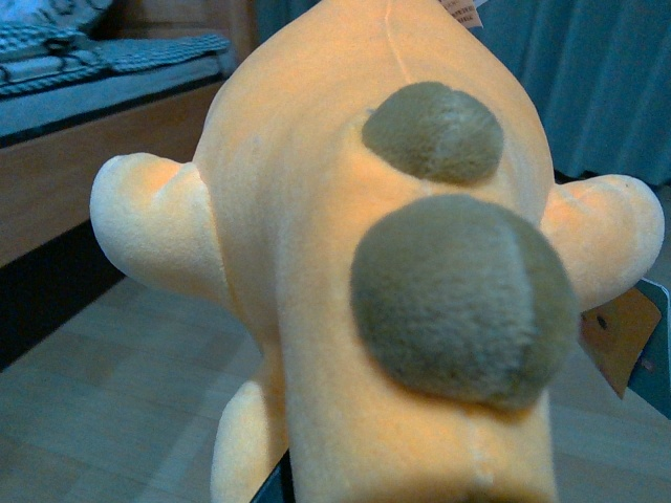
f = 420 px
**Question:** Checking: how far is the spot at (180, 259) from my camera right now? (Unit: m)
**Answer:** 0.116 m.

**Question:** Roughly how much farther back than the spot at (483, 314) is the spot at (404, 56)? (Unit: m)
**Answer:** 0.061 m.

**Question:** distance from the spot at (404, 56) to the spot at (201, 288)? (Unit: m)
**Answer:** 0.085 m.

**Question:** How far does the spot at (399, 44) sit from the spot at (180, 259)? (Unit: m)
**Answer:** 0.082 m.

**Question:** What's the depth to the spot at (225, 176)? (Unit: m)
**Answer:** 0.109 m.

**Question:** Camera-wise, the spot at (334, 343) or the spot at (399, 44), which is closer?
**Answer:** The spot at (334, 343).

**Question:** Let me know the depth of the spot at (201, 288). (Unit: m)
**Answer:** 0.123 m.

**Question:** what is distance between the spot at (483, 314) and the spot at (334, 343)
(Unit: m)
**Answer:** 0.019 m.

